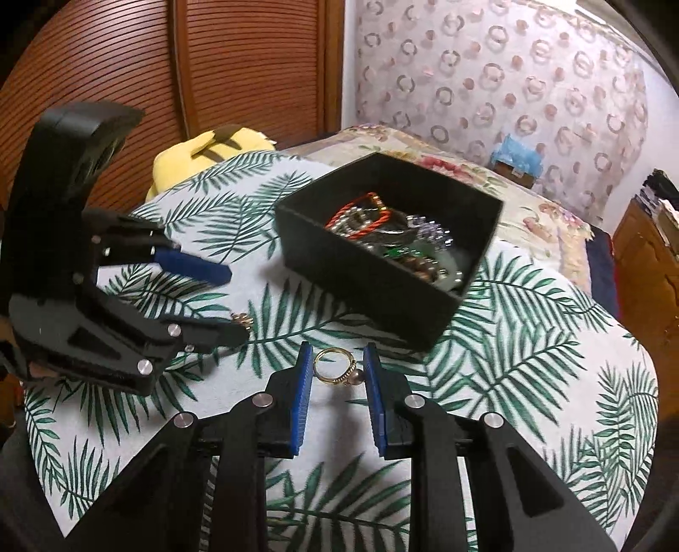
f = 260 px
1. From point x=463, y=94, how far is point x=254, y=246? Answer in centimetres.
197.4 centimetres
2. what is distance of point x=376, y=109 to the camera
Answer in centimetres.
180.2 centimetres
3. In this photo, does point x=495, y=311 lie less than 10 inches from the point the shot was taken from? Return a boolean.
true
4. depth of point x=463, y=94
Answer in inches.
51.9 inches
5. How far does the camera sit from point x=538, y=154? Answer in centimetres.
125.1 centimetres
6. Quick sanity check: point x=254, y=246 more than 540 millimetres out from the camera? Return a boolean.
false
